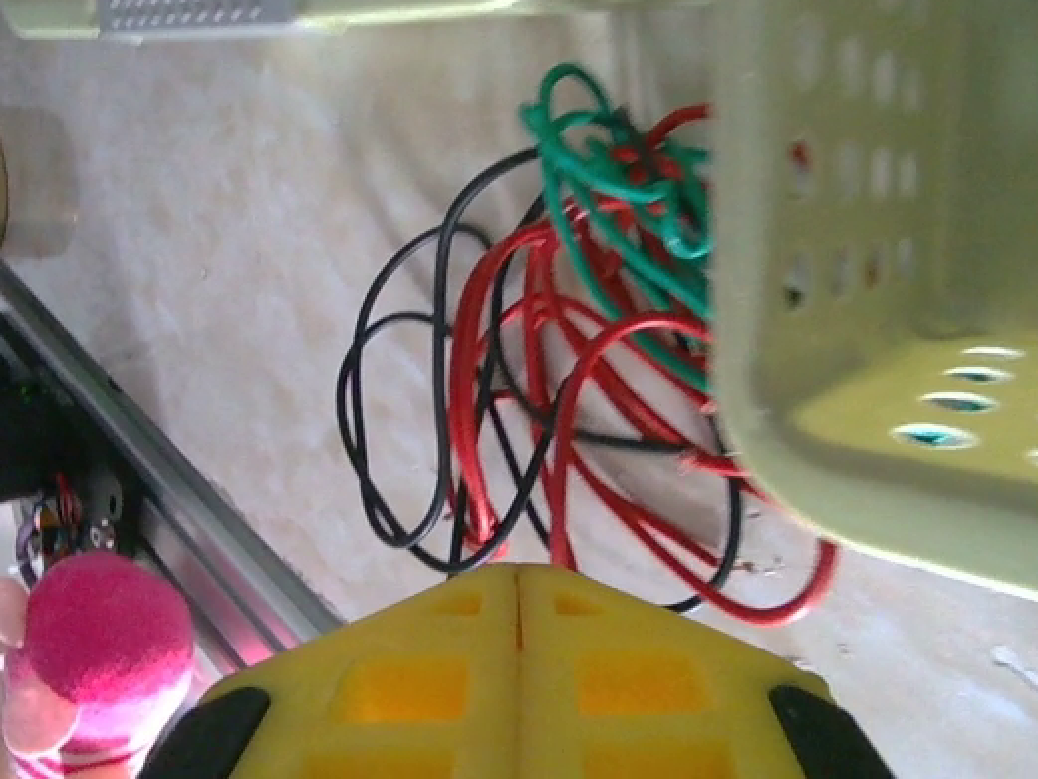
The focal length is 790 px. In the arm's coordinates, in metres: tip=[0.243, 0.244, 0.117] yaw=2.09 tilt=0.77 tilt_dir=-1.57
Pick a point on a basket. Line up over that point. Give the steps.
Basket: at (933, 100)
Going straight down, the gripper lands at: (816, 433)
Gap right in the picture ≈ 0.022 m
Gap up in the picture ≈ 0.069 m
Picture right, in the arm's axes = (cos(yaw), sin(yaw)) = (cos(2.09), sin(2.09)) = (-0.496, 0.868)
Picture up, in the arm's axes = (-sin(yaw), cos(yaw)) = (-0.868, -0.496)
Move = gap right * picture right + gap up * picture up = 0.022 * (-0.496, 0.868) + 0.069 * (-0.868, -0.496) = (-0.071, -0.015) m
Goal = tip + move = (0.243, 0.244) + (-0.071, -0.015) = (0.172, 0.229) m
Length of the move = sqrt((-0.071)^2 + (-0.015)^2) = 0.073 m
Lined up before the move (within 0.02 m)? 0.073 >= 0.02, so no
